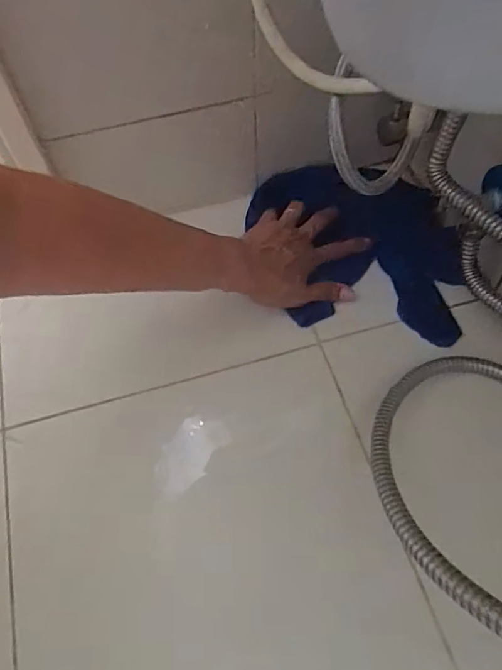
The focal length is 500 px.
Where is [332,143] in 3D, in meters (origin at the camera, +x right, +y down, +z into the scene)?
(0.062, -0.145, 0.379)

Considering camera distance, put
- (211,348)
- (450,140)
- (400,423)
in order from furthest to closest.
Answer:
(211,348)
(400,423)
(450,140)

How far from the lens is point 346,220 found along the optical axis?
52.0 centimetres

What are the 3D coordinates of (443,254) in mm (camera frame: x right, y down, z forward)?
(195, -82, 507)

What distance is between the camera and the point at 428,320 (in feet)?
1.603

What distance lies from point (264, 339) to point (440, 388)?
165 millimetres

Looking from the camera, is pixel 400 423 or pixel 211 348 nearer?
pixel 400 423

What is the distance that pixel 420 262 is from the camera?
1.676 feet

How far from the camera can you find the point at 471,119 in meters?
0.372

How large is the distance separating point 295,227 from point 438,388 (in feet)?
0.664

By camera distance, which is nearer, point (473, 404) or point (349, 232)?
point (473, 404)

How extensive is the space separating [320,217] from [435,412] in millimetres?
220

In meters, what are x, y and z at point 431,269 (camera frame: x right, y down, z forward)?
(0.182, -0.066, 0.506)

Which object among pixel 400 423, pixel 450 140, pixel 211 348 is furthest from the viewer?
pixel 211 348

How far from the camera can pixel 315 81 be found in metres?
0.351

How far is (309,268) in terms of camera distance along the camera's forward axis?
48.2cm

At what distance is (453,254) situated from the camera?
1.649ft

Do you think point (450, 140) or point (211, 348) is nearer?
point (450, 140)

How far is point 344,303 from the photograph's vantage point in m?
0.491

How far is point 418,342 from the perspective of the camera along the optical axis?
47.6 centimetres

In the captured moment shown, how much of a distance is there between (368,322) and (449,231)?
12.9 centimetres

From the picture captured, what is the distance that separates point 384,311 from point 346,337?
0.049m

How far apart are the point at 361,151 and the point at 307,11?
0.179m
